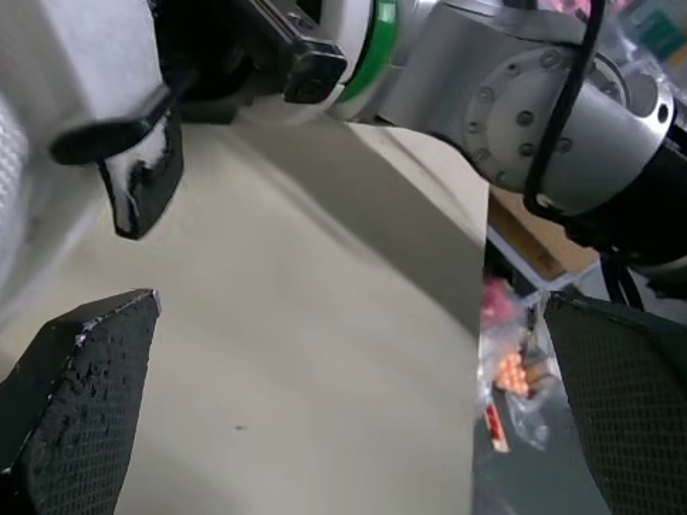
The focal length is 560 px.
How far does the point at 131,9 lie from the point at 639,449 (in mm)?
101

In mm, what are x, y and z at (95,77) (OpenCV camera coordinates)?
(-37, -27, 81)

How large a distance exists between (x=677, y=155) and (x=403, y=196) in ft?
0.374

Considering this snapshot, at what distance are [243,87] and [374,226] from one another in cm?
10.6

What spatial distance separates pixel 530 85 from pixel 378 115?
0.054 meters

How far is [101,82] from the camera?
8.3 centimetres

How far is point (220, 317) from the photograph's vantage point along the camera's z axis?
0.158 m

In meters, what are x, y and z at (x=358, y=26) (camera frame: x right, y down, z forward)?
(0.004, -0.067, 0.162)

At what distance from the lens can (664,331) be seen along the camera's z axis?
3.09 inches

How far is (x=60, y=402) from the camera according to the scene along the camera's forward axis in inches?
2.41

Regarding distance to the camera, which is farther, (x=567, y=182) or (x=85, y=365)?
(x=567, y=182)

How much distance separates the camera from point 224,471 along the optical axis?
13.2 centimetres

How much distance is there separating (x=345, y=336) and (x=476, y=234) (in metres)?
0.144

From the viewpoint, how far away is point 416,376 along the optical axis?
207mm

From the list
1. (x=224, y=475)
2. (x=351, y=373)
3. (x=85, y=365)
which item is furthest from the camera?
(x=351, y=373)

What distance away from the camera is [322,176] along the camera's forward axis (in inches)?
9.32

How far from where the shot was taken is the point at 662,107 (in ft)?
0.678

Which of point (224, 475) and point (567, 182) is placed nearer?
point (224, 475)

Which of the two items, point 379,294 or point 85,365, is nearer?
point 85,365

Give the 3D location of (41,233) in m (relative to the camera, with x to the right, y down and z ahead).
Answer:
(-0.056, -0.005, 0.099)

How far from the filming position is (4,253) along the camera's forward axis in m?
0.083

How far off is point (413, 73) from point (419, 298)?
9.0 centimetres

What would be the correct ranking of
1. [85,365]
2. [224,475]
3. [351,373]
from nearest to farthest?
1. [85,365]
2. [224,475]
3. [351,373]
